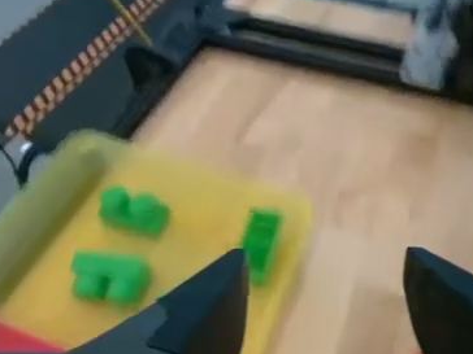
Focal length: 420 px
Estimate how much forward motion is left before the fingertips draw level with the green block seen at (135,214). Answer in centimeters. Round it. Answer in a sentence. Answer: Ignoring sideways offset, the green block seen at (135,214) is ahead of the fingertips along the tool axis by 26 cm.
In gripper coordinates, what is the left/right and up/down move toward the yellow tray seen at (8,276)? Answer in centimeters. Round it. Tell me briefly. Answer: You'd move 25 cm left and 13 cm down.
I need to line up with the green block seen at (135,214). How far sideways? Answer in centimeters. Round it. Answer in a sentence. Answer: The arm's lateral step to align the jaws with the green block seen at (135,214) is 15 cm left.
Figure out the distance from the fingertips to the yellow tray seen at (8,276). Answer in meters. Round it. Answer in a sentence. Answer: From the fingertips, the distance to the yellow tray seen at (8,276) comes to 0.35 m.
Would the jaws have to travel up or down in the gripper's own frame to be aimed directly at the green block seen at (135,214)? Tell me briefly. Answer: It's down.
